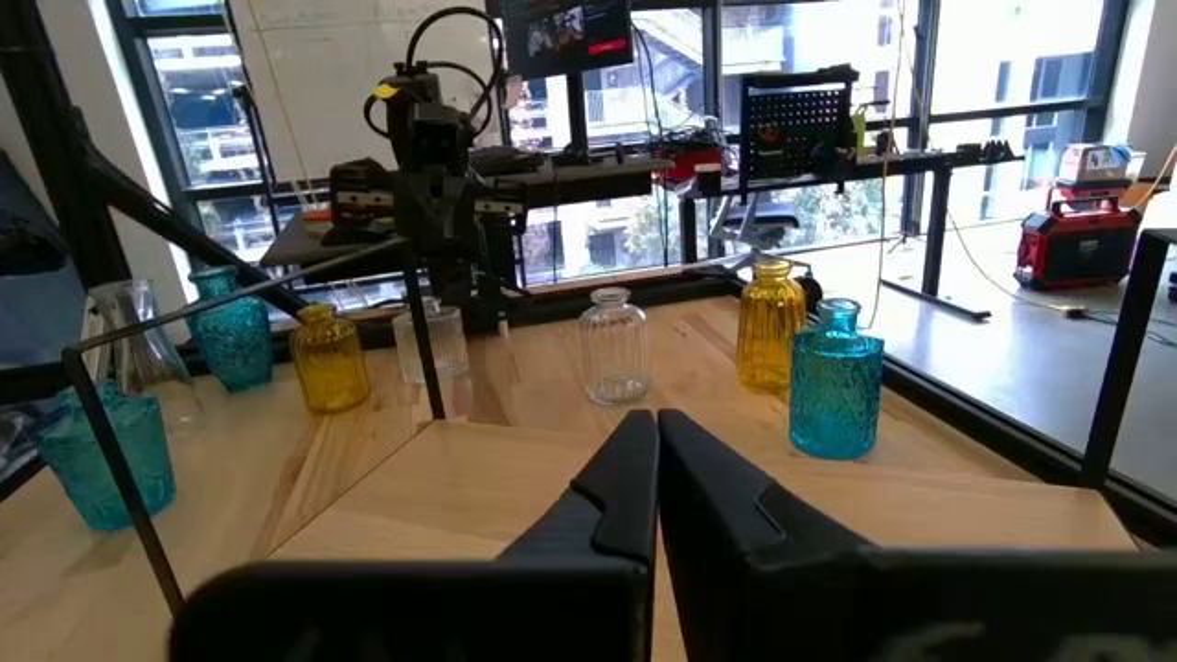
Should a person facing the camera turn right to look at the amber vase located at 324,342?
=> yes
The amber vase located at 324,342 should sit in the middle of the final image. Adding canvas is not allowed, only trimming: which side, left or right?
=> right
